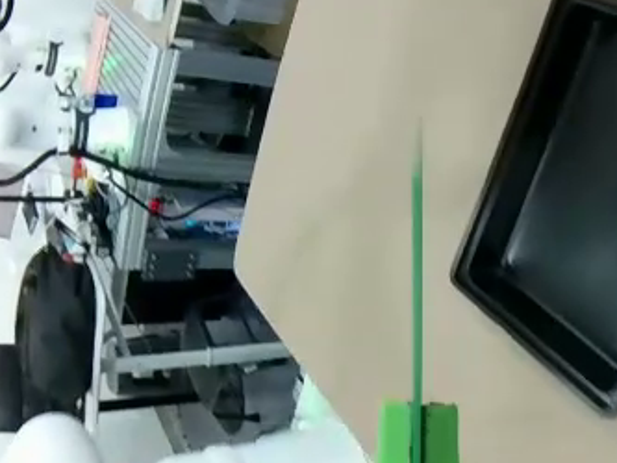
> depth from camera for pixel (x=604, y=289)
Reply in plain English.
The camera is 0.33 metres from pixel (x=604, y=289).
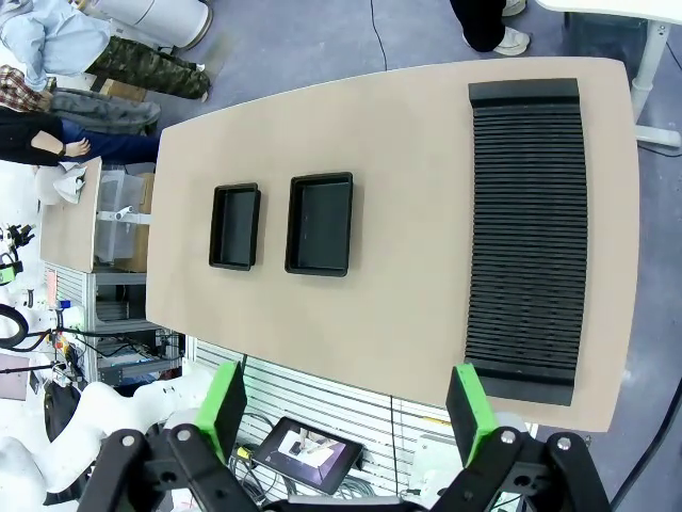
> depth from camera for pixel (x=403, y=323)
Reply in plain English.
The camera is 0.64 metres from pixel (x=403, y=323).
